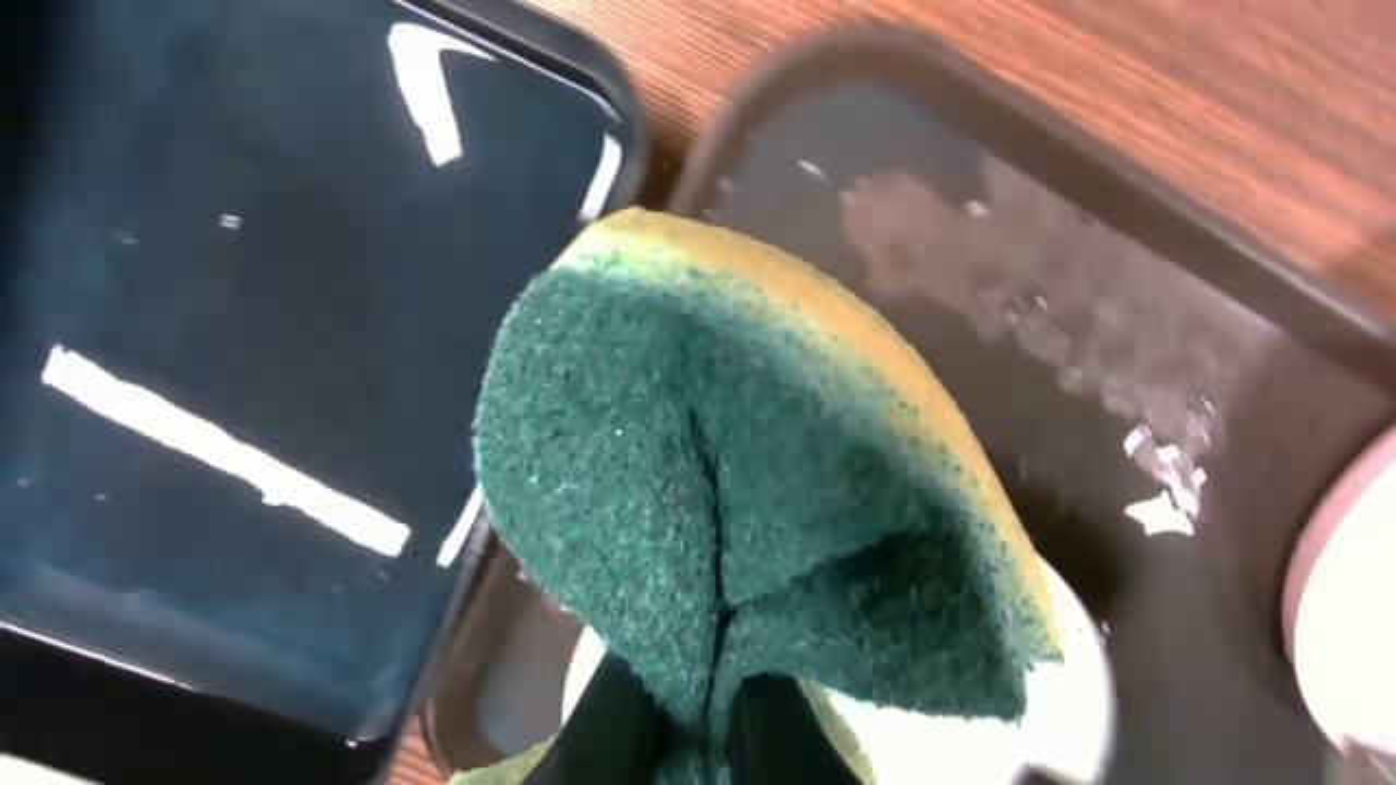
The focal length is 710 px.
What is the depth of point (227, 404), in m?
0.23
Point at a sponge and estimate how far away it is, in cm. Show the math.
Position in the image: (749, 502)
Edge pixels: (576, 243), (882, 703)
Size in pixels = sqrt((882 - 576)^2 + (703 - 243)^2) = 552 px
True size: about 6.1 cm
Distance = focal length * true size / size in pixels = 710 * 6.1 / 552 = 7.8 cm
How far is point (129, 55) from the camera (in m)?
0.20
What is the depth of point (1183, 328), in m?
0.23
